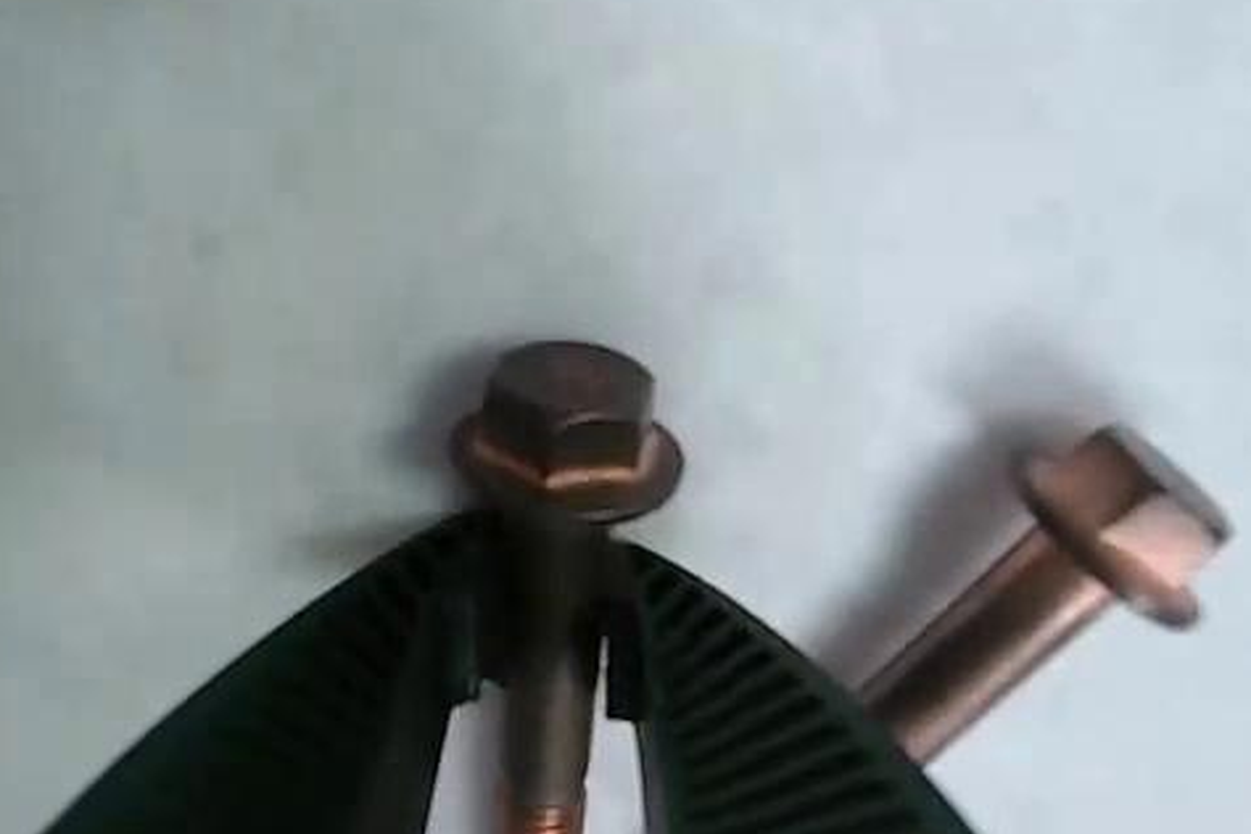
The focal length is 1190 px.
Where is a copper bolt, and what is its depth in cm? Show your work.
Position in the image: (1128, 526)
Edges: (906, 647), (1201, 493)
Size in pixels = sqrt((1201 - 906)**2 + (647 - 493)**2) = 333 px
Real size ~ 3.3 cm
Depth = focal length * real size / size in pixels = 1190 * 3.3 / 333 = 11.8 cm
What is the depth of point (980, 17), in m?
0.102
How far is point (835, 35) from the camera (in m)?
0.103
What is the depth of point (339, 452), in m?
0.120
